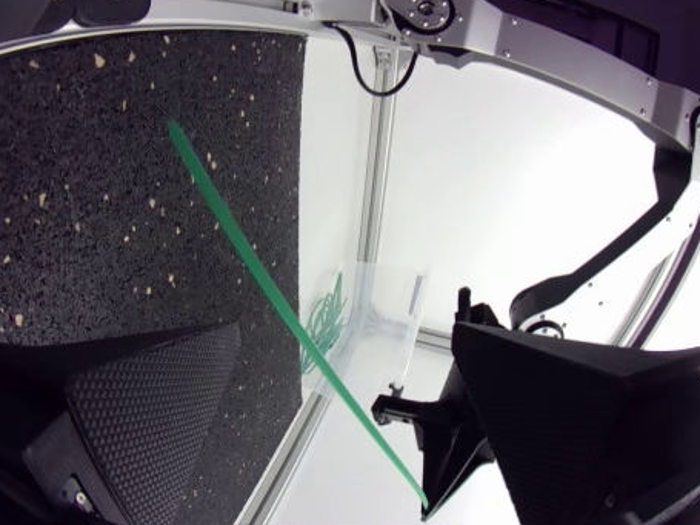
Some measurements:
viewer distance to the spot at (182, 382): 7 centimeters
the spot at (437, 485) distance from the spot at (182, 382): 22 centimeters
distance from camera to the spot at (520, 8): 173 centimeters
the spot at (243, 56)-the spot at (280, 367) closer to camera: The spot at (243, 56)
estimated depth of the spot at (437, 485): 21 centimeters
depth at the spot at (234, 83): 22 centimeters
